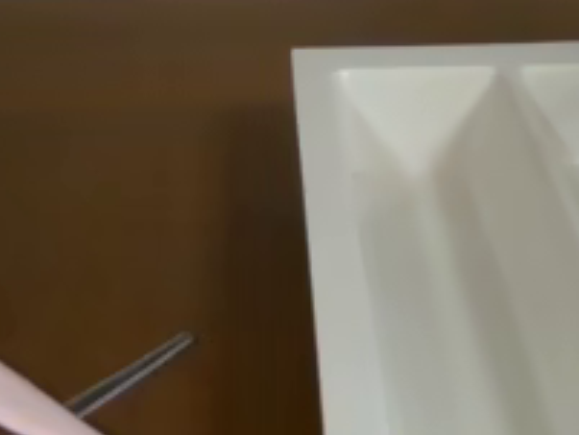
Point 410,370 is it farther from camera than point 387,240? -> no
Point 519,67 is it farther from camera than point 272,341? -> yes
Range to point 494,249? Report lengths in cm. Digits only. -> 38.4
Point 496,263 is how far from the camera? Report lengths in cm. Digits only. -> 37.7
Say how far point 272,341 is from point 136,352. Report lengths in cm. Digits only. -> 5.0
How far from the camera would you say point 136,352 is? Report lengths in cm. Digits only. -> 34.3
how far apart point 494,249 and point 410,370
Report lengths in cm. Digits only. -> 7.7
